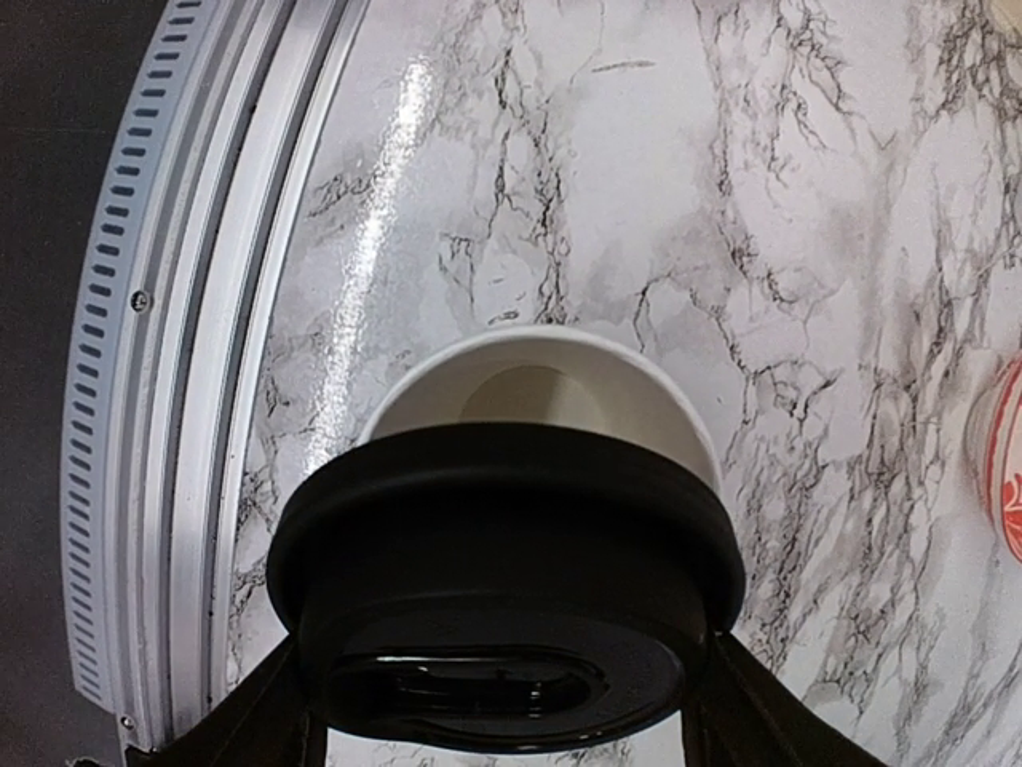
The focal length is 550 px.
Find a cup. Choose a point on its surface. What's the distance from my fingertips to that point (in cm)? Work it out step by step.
Where the fingertips would meet: pixel (504, 659), depth: about 9.4 cm
Cup: pixel (534, 374), depth: about 22.6 cm
Ahead = object depth - fingertip depth = 22.6 - 9.4 = 13.2 cm
Right of the fingertips: about 1.4 cm
Down from the fingertips: about -5.4 cm
Distance = sqrt(ahead^2 + right^2 + down^2) = sqrt(13.2^2 + 1.4^2 + (-5.4)^2) = 14.3 cm
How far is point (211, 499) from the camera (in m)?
0.241
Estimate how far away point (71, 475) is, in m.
0.246
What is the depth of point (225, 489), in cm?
24.0
